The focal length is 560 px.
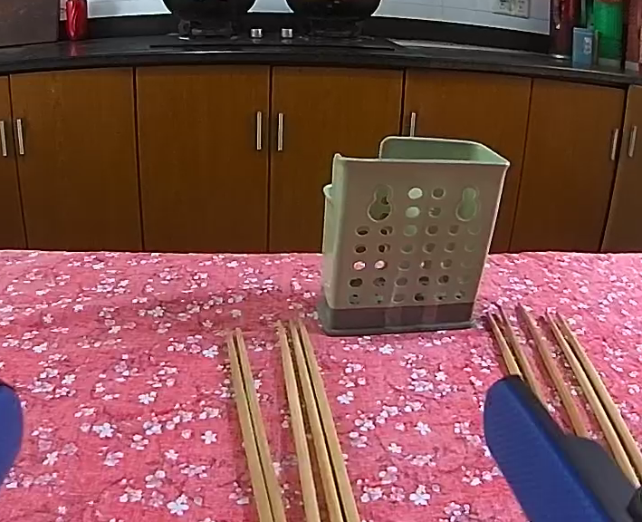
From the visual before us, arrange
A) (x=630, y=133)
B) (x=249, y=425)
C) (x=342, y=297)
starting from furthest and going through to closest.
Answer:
(x=630, y=133), (x=342, y=297), (x=249, y=425)

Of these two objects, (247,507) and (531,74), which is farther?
(531,74)

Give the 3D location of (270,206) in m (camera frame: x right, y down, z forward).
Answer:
(-0.151, -0.163, 1.651)

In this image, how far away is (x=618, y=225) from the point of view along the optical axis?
1.835m

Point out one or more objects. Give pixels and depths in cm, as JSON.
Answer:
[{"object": "tablecloth", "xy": [43, 364], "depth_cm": 36.3}, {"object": "pale green perforated utensil holder", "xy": [409, 246], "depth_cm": 42.1}]

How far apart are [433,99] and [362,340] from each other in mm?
1287

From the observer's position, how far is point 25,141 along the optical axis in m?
1.458

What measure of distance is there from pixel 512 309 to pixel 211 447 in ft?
1.004

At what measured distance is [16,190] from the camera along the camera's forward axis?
151.8 cm

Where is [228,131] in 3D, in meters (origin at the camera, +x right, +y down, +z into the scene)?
(-0.259, -0.367, 1.535)

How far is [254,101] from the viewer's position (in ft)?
4.946

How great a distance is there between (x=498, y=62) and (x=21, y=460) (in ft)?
5.361

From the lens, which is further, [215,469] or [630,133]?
[630,133]

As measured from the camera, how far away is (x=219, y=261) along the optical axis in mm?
544

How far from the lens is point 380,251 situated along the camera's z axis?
0.417m

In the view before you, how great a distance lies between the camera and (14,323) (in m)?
0.403

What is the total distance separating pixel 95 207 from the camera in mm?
1578

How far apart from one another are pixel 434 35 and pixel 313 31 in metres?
0.600
